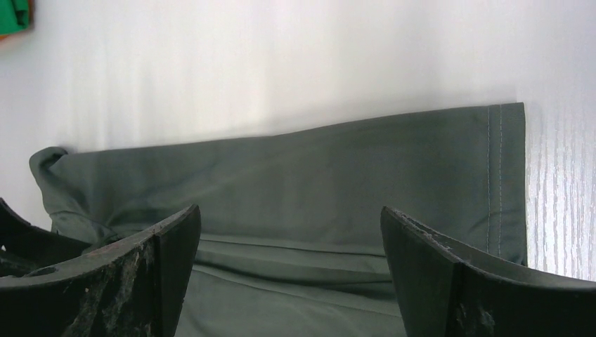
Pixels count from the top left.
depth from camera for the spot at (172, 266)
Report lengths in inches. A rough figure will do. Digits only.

4

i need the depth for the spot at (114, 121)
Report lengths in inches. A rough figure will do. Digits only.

15

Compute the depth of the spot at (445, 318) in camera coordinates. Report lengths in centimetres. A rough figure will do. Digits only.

9

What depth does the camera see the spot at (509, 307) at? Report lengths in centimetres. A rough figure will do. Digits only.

6

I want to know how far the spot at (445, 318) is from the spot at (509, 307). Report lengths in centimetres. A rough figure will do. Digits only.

3

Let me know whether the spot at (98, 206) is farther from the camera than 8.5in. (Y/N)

Y

